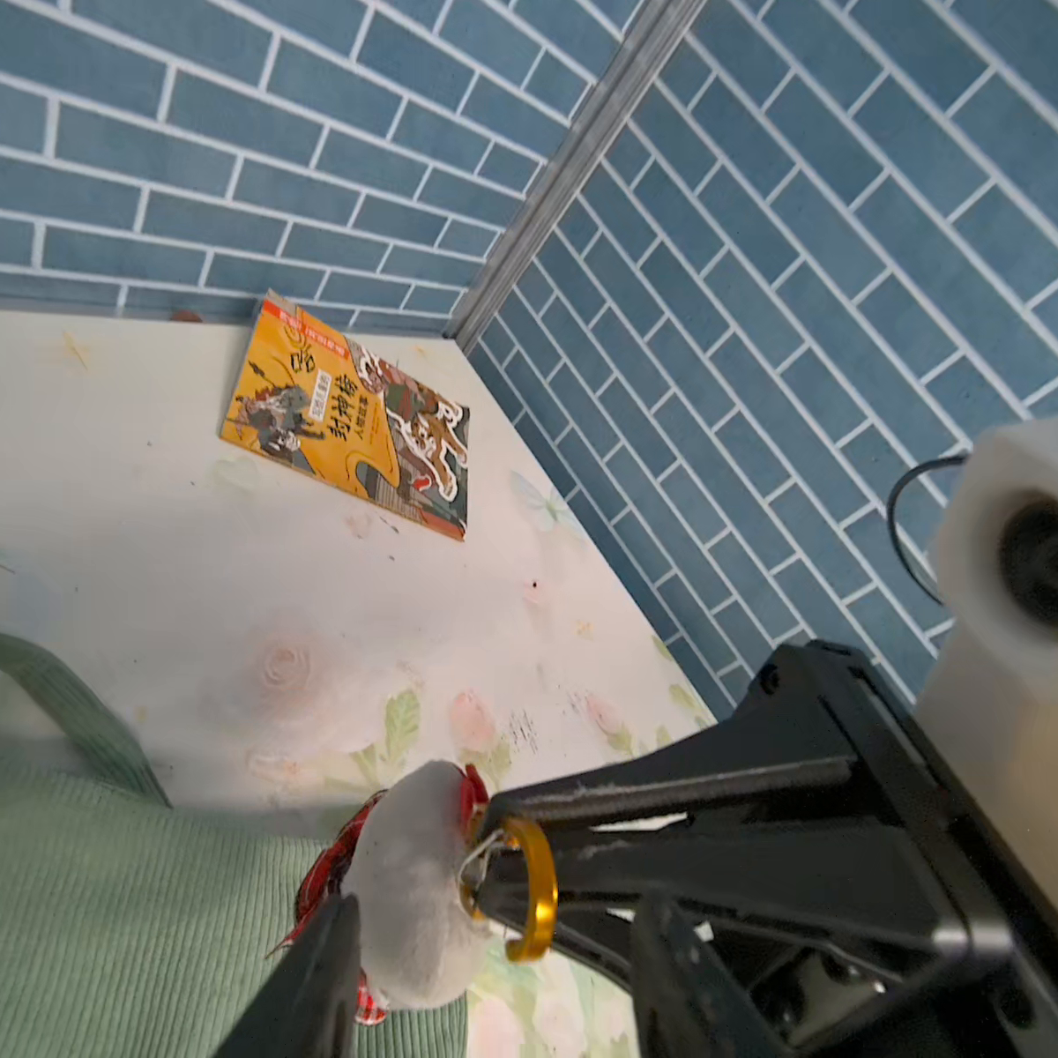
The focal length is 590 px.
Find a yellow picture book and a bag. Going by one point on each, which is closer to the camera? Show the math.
Yellow picture book: pixel (329, 409), depth: about 53.6 cm
Bag: pixel (23, 912), depth: about 26.3 cm
Compare the depths: 26.3 < 53.6
Closer: bag
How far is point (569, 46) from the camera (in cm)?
55.2
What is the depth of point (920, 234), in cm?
50.2
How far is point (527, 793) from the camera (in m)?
0.132
